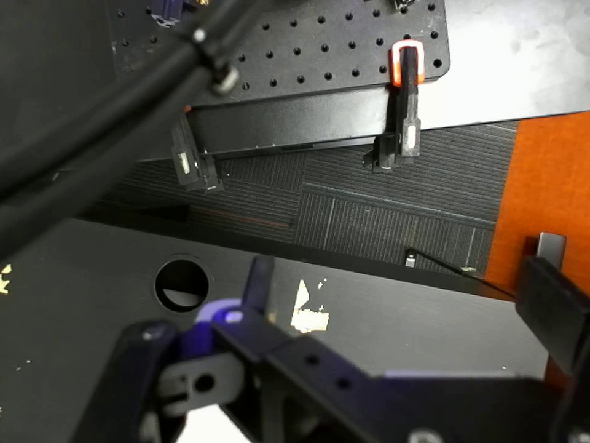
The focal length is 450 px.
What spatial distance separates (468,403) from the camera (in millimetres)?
87

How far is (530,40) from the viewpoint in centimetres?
42.1

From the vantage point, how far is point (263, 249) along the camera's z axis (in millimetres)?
647

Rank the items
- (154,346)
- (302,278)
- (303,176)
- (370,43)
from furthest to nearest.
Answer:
(303,176)
(302,278)
(370,43)
(154,346)

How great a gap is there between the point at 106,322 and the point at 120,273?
0.07 meters

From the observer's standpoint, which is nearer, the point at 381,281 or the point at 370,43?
the point at 370,43

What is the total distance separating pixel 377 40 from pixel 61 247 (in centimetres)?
48.8

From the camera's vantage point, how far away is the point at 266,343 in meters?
0.10

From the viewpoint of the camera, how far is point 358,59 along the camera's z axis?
410 mm

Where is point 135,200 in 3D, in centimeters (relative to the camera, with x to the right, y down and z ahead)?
(-48.6, -6.3, 139.6)

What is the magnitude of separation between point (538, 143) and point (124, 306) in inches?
53.07

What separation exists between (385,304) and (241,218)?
0.84 m

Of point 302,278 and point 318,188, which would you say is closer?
point 302,278

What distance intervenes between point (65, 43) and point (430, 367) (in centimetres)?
59.4

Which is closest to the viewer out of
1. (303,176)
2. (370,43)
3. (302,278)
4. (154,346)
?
(154,346)

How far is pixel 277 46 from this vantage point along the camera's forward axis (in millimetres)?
411

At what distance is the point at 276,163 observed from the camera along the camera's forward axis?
139.8cm

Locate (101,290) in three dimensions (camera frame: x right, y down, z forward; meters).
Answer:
(-0.264, 0.095, 0.626)

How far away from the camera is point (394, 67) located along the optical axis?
1.312ft

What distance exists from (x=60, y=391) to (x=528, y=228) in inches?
53.80

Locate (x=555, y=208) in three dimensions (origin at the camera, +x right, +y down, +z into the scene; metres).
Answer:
(0.847, -0.041, 1.440)

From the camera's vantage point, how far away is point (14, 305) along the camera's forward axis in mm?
626

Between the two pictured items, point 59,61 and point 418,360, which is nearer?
point 59,61
